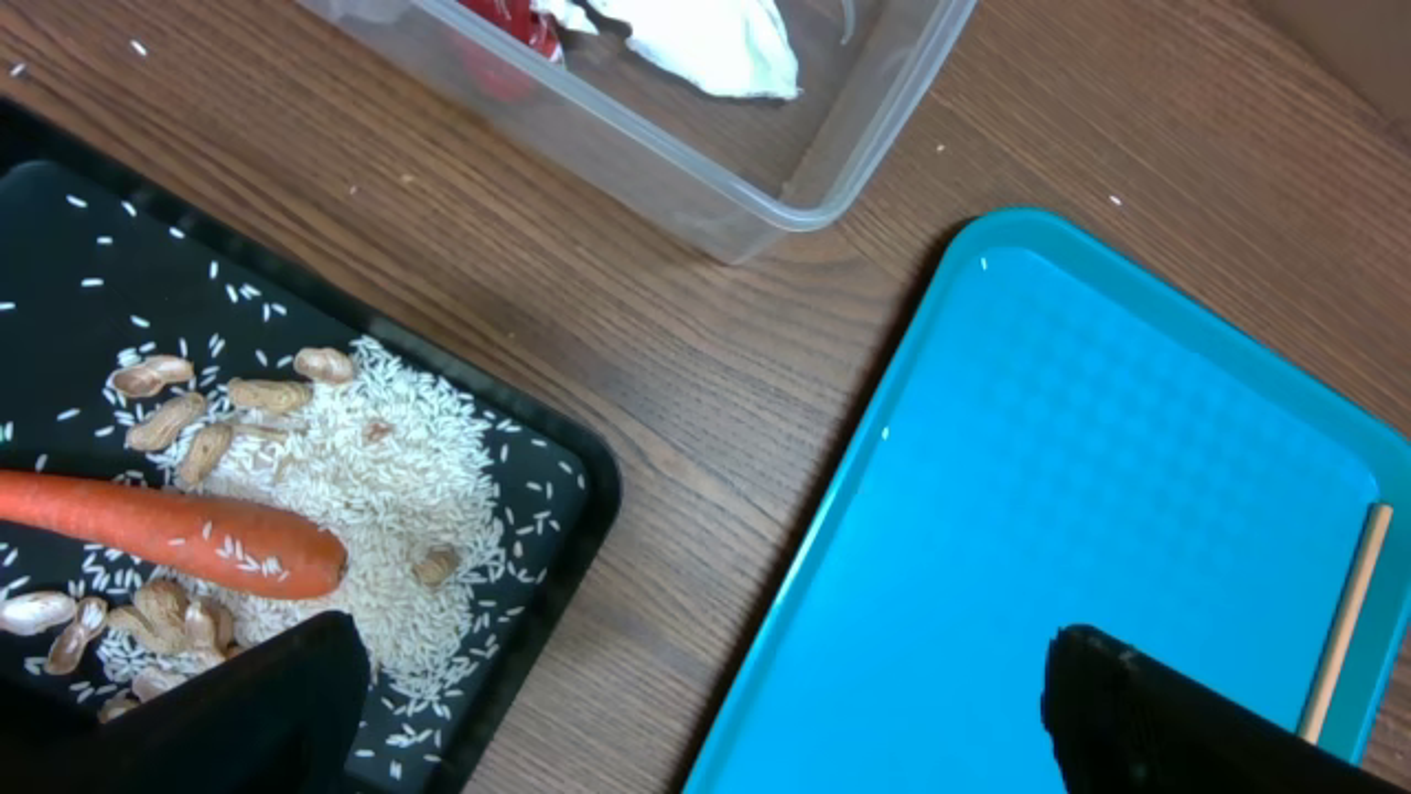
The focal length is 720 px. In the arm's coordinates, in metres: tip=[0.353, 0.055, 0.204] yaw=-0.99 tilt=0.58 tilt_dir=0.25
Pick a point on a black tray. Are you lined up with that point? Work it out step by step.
Black tray: pixel (67, 320)
Going straight down, the gripper lands at: (598, 525)
Gap right in the picture ≈ -0.199 m
Gap up in the picture ≈ 0.076 m
Picture right, in the arm's axes = (cos(yaw), sin(yaw)) = (cos(-0.99), sin(-0.99)) = (0.549, -0.836)
Picture up, in the arm's axes = (-sin(yaw), cos(yaw)) = (0.836, 0.549)
Move = gap right × picture right + gap up × picture up = -0.199 × (0.549, -0.836) + 0.076 × (0.836, 0.549) = (-0.046, 0.208) m
New position = tip + move = (0.353, 0.055) + (-0.046, 0.208) = (0.307, 0.263) m
Length of the move = √((-0.046)² + 0.208²) = 0.213 m
Lined up (within 0.02 m)? 0.213 ≥ 0.02, so no
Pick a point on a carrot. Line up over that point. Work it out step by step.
Carrot: pixel (144, 521)
Going straight down, the gripper lands at: (598, 525)
Gap right in the picture ≈ -0.160 m
Gap up in the picture ≈ 0.002 m
Picture right, in the arm's axes = (cos(yaw), sin(yaw)) = (cos(-0.99), sin(-0.99)) = (0.549, -0.836)
Picture up, in the arm's axes = (-sin(yaw), cos(yaw)) = (0.836, 0.549)
Move = gap right × picture right + gap up × picture up = -0.160 × (0.549, -0.836) + 0.002 × (0.836, 0.549) = (-0.086, 0.135) m
New position = tip + move = (0.353, 0.055) + (-0.086, 0.135) = (0.267, 0.190) m
Length of the move = √((-0.086)² + 0.135²) = 0.160 m
Lined up before moving (within 0.02 m)? 0.160 ≥ 0.02, so no
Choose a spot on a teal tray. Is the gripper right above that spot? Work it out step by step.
Teal tray: pixel (1110, 475)
Going straight down, the gripper lands at: (598, 525)
Gap right in the picture ≈ 0.249 m
Gap up in the picture ≈ 0.022 m
Picture right, in the arm's axes = (cos(yaw), sin(yaw)) = (cos(-0.99), sin(-0.99)) = (0.549, -0.836)
Picture up, in the arm's axes = (-sin(yaw), cos(yaw)) = (0.836, 0.549)
Move = gap right × picture right + gap up × picture up = 0.249 × (0.549, -0.836) + 0.022 × (0.836, 0.549) = (0.155, -0.196) m
New position = tip + move = (0.353, 0.055) + (0.155, -0.196) = (0.508, -0.141) m
Length of the move = √(0.155² + (-0.196)²) = 0.250 m
Lined up (within 0.02 m)? 0.250 ≥ 0.02, so no
